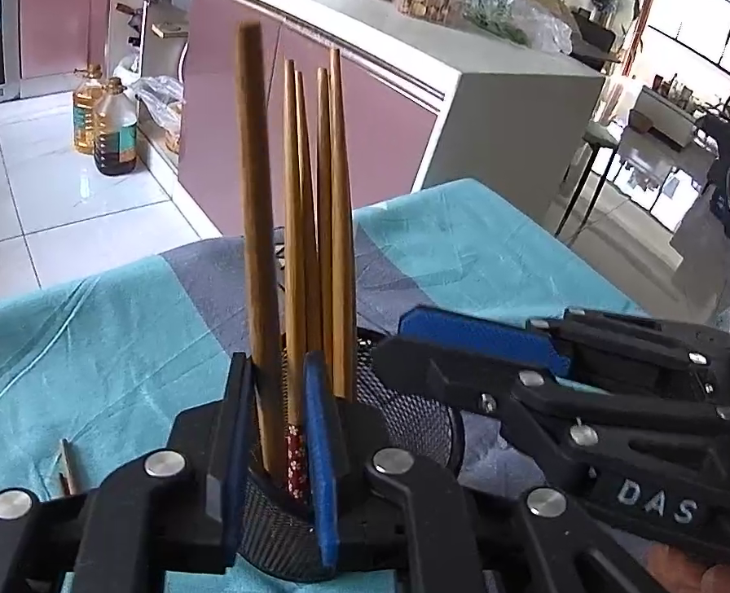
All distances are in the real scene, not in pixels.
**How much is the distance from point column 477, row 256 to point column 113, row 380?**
Estimated: 0.305 m.

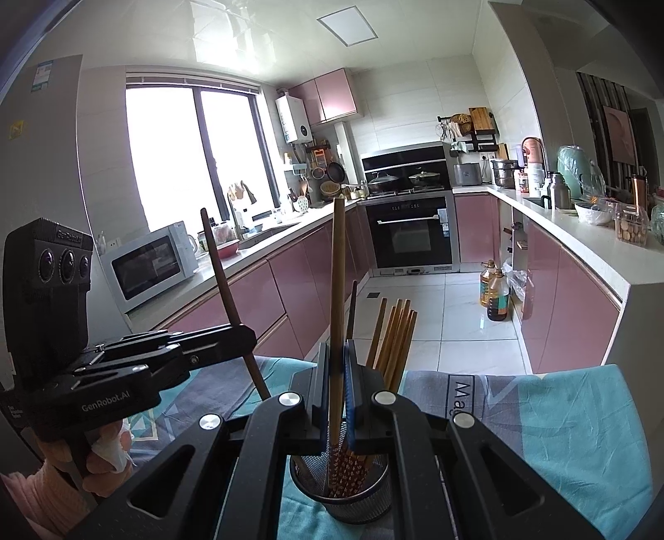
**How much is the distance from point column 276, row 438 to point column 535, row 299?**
Estimated: 1.234 m.

